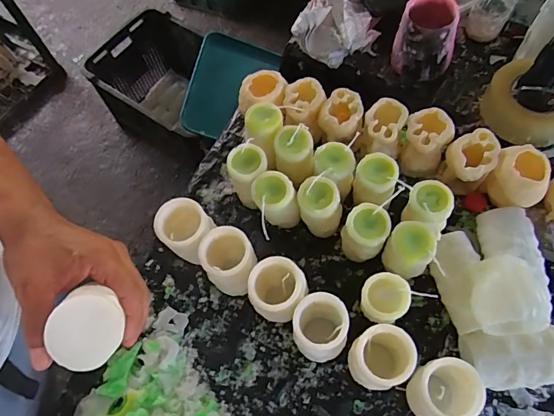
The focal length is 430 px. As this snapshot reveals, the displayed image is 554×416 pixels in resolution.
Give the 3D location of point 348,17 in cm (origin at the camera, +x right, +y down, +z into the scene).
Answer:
(12.7, -33.8, 74.0)

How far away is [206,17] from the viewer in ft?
6.616

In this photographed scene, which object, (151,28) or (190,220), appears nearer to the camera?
(190,220)

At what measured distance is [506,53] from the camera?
71.9 cm

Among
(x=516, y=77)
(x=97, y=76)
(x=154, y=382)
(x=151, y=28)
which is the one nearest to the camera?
(x=154, y=382)

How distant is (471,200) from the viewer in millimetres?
612

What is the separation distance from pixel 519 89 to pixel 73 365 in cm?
67.1

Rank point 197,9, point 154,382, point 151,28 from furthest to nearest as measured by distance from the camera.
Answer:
point 197,9 > point 151,28 > point 154,382

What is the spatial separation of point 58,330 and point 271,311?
0.208 m

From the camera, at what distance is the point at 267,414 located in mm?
523

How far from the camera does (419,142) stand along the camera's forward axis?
576 mm

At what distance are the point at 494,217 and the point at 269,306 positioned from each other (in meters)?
0.322

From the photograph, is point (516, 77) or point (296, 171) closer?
point (296, 171)

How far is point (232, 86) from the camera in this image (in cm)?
126.9

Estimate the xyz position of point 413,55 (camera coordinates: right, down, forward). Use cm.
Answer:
(21.7, -24.3, 66.0)

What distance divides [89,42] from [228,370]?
6.248ft

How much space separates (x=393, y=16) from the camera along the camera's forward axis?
0.721 metres

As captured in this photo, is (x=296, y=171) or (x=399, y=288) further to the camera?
(x=296, y=171)

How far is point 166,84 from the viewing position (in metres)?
1.709

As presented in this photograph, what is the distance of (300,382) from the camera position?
1.758ft

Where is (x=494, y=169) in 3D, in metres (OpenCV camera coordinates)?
(0.289, -0.052, 0.553)

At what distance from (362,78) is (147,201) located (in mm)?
1007

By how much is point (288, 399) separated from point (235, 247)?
0.647ft
